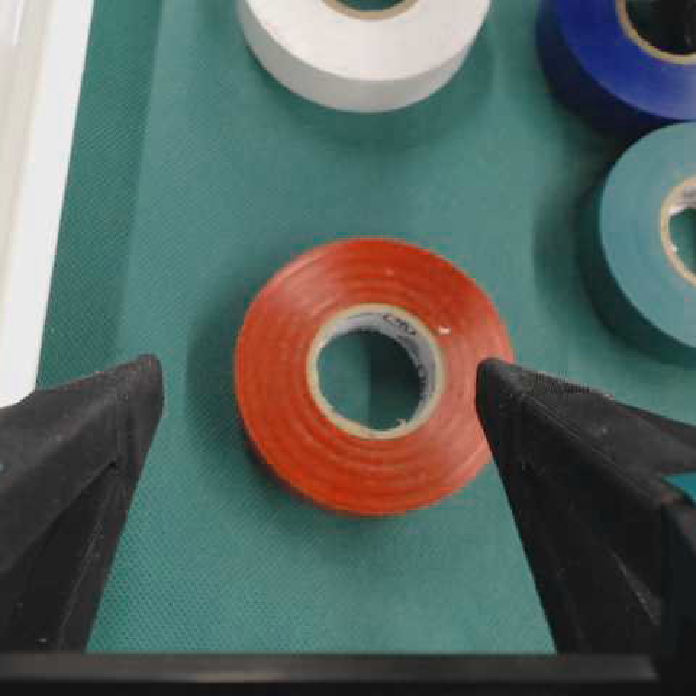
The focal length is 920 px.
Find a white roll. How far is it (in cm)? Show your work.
Location: (347, 58)
Edges: (255, 55), (466, 55)
Size in the image = 466 − 255 = 211 px
True size ≈ 6.1 cm
Distance from the camera = focal length × true size ÷ size in the image = 920 × 6.1 ÷ 211 = 26.6 cm
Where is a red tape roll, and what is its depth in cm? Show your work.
Location: (386, 286)
Edges: (339, 511), (397, 243)
Size in the image = √((397 − 339)² + (511 − 243)²) = 274 px
True size ≈ 7.2 cm
Distance from the camera = focal length × true size ÷ size in the image = 920 × 7.2 ÷ 274 = 24.2 cm
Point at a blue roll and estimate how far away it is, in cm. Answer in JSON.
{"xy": [630, 87], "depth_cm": 26.8}
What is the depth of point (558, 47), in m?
0.28
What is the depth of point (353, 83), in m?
0.26
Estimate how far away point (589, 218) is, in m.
0.26
